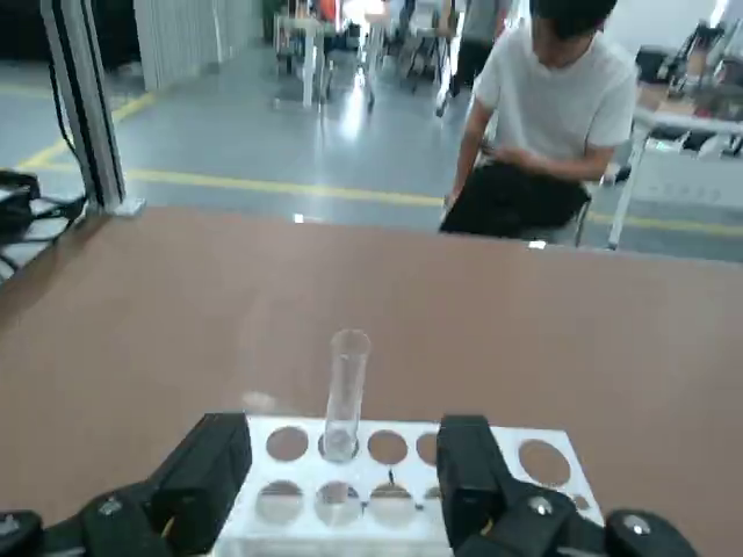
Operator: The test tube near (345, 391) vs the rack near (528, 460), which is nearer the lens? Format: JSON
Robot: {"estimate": "test tube"}
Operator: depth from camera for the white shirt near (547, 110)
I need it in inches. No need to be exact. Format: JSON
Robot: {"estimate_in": 53}
